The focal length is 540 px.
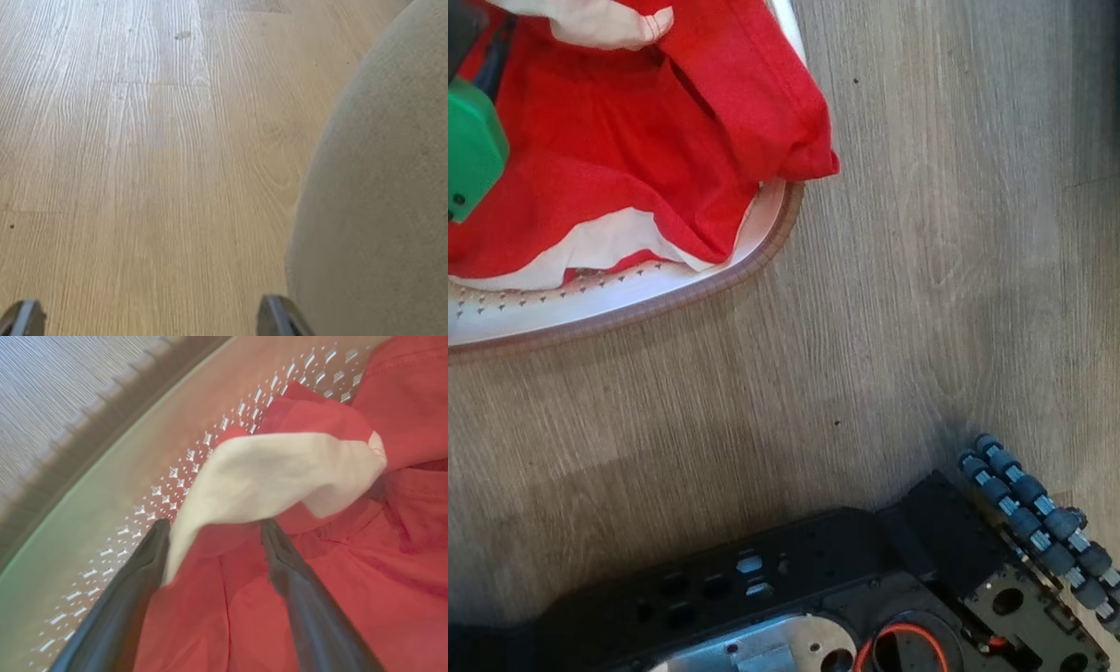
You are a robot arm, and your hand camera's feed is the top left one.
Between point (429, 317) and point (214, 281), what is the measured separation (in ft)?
1.115

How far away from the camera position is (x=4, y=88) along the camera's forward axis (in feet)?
2.597

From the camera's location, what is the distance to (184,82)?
857 mm

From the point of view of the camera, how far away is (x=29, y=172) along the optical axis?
0.645 metres

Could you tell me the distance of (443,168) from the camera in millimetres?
233

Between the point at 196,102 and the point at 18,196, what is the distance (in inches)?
12.27

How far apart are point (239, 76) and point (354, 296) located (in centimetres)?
63.5

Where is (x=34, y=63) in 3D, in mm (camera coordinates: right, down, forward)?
(-304, -168, 854)

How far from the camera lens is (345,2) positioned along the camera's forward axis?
116.9 centimetres

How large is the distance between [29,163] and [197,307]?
0.295 m

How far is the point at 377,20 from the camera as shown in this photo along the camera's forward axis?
1.115 meters

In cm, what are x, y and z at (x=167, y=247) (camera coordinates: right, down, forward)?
(-6.1, 8.7, 57.4)

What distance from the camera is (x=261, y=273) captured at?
0.563 metres

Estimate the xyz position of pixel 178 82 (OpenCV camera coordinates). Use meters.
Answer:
(-0.073, -0.131, 0.855)

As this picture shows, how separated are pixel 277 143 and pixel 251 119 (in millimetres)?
65

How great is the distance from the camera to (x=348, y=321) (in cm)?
29.2

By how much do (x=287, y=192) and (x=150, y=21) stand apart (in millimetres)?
508

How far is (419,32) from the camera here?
0.286 m
